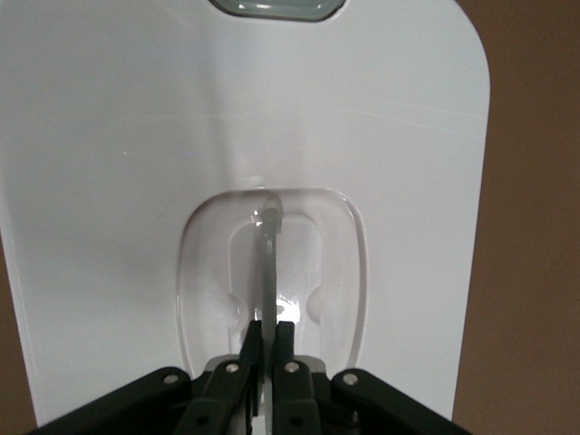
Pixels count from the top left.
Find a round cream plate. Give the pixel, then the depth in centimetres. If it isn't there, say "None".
None
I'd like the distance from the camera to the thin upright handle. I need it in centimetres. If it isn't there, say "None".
~17.5 cm.
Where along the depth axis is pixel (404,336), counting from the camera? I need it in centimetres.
~23.1 cm.
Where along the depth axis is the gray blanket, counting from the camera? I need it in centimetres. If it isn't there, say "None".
None
